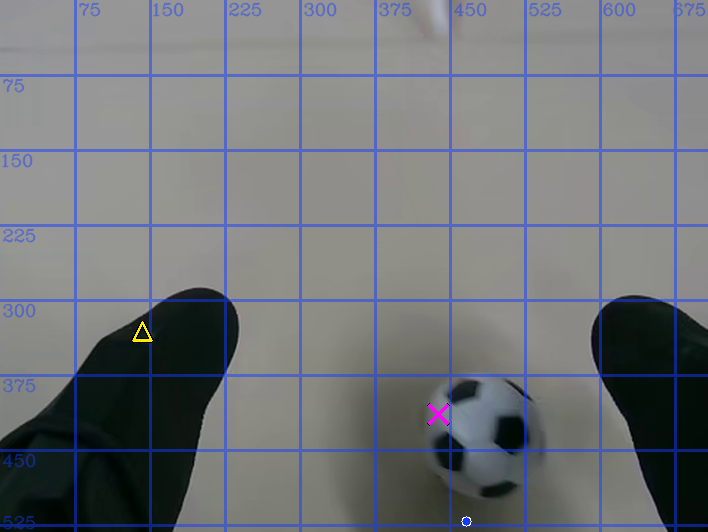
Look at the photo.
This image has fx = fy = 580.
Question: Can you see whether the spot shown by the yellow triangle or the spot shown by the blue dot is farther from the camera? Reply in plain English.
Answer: From the camera's viewpoint, the farther of the spot shown by the yellow triangle and the spot shown by the blue dot is the spot shown by the blue dot.

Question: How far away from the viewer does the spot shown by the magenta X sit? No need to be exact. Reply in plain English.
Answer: The distance between the lens and the spot shown by the magenta X is 120 mm.

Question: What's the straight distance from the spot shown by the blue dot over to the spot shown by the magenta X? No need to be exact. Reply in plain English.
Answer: distance from the spot shown by the blue dot to the spot shown by the magenta X is roughly 23 mm

